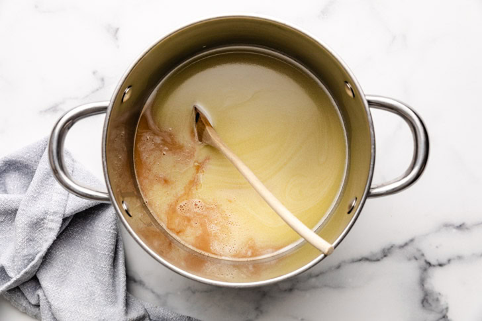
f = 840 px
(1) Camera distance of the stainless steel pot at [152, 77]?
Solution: 825 mm
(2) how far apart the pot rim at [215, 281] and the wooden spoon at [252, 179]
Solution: 101 mm
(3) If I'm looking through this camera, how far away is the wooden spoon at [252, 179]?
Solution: 785 mm
